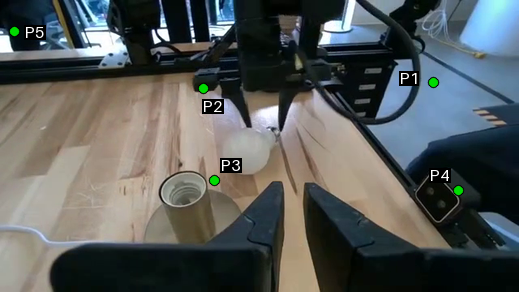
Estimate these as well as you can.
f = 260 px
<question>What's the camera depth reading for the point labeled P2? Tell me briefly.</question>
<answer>0.332 m.</answer>
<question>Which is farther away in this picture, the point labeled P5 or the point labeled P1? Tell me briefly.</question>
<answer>I'd go with the point labeled P1.</answer>
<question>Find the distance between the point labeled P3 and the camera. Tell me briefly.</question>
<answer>I'd say 0.326 m.</answer>
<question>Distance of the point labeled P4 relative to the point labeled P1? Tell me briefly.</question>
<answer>Just about 2.354 m.</answer>
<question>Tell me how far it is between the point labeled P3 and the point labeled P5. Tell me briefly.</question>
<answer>Around 2.096 m.</answer>
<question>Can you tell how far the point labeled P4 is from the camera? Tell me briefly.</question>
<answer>About 0.271 m.</answer>
